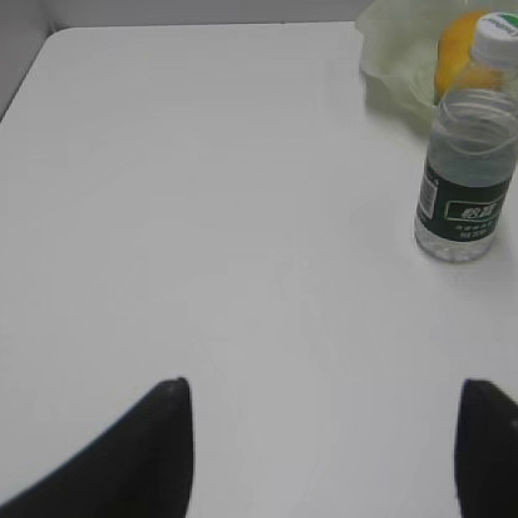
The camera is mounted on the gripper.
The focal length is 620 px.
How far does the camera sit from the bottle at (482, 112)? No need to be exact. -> Approximately 0.36 m.
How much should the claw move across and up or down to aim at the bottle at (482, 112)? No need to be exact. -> The offset is 0.10 m right and 0.03 m up.
